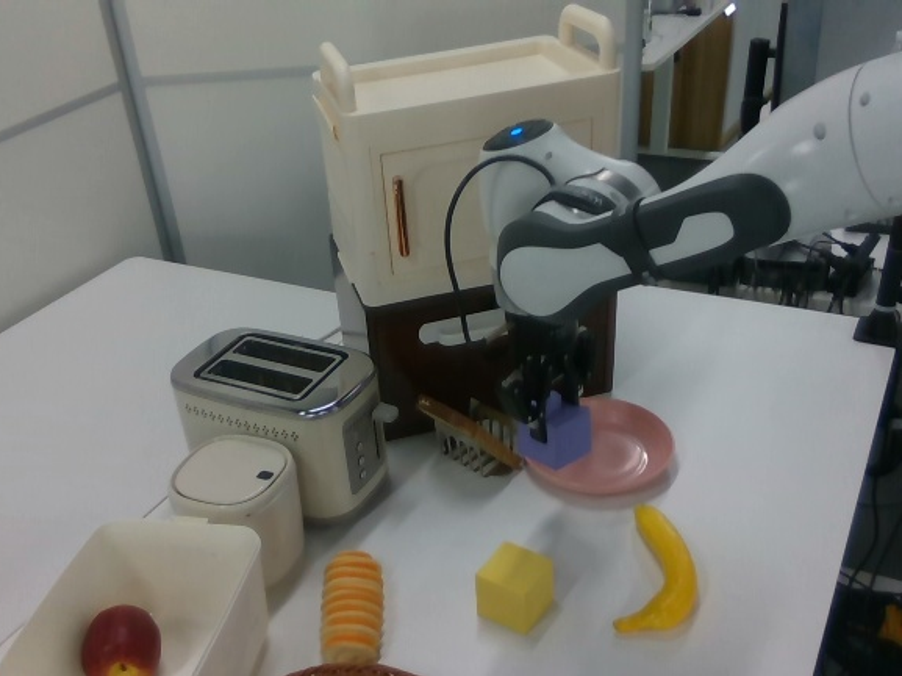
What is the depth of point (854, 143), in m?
0.64
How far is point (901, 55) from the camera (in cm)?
63.8
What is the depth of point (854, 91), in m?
0.65
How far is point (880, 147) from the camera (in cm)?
63.0
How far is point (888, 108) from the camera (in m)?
0.62
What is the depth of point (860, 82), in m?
0.65
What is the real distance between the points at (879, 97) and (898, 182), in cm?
5.7
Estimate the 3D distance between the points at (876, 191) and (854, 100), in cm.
6.3
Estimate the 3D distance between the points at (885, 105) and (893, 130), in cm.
1.8
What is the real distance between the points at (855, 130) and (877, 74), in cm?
4.0
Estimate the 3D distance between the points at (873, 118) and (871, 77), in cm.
3.2
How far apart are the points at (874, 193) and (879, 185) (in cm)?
0.8
